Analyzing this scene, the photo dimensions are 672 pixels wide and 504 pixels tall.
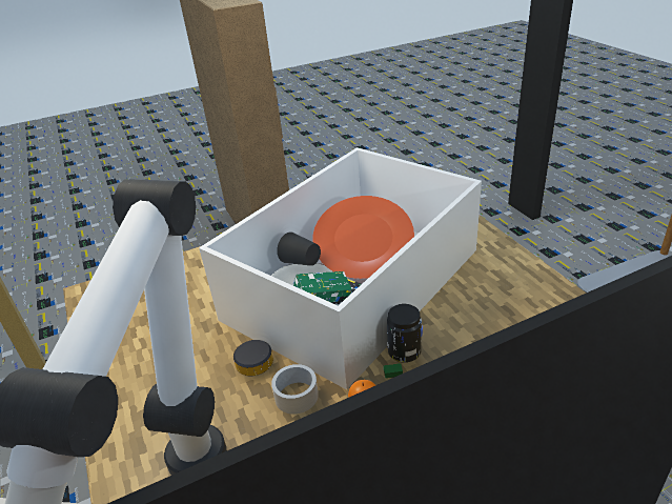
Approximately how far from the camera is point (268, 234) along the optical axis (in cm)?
144.9

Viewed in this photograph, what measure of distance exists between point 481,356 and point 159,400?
22.33 inches

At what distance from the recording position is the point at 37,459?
1.960 feet

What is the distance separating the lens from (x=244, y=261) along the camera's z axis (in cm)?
140.9

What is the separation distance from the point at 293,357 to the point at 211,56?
67.72 inches

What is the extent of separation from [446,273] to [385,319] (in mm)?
283

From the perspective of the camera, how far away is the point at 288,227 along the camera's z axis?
1505 mm

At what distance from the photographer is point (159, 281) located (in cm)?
90.3

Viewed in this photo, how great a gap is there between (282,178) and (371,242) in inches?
53.81

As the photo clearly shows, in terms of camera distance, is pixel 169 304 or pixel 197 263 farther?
pixel 197 263

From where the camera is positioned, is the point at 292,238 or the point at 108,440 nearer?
the point at 108,440

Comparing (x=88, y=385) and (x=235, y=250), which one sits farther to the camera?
(x=235, y=250)

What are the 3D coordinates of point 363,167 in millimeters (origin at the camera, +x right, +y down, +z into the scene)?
(81, -248, 1668)

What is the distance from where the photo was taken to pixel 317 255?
4.703ft

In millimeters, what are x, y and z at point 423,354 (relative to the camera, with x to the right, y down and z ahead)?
(196, 230, 1268)

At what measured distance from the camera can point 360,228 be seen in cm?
150.6

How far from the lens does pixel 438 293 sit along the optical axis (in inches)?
56.53

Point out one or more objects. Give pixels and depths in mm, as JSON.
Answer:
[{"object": "can", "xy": [252, 358], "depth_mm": 1254}, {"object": "jar", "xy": [404, 333], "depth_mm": 1193}, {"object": "plate", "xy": [362, 235], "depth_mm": 1494}]
